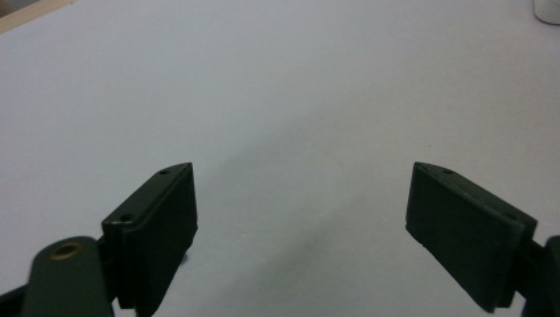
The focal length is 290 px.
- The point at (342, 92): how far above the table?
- 0.0 cm
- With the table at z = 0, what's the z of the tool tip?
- 5.2 cm
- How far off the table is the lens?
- 15.4 cm
